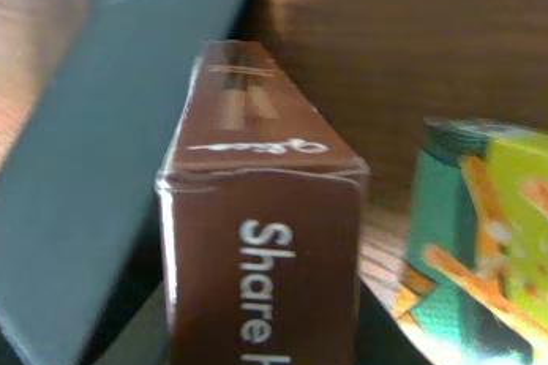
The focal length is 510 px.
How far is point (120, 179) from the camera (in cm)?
21.2
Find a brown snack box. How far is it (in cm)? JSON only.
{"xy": [264, 176], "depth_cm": 5.8}
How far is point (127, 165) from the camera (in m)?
0.21
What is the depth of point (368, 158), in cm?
16.8
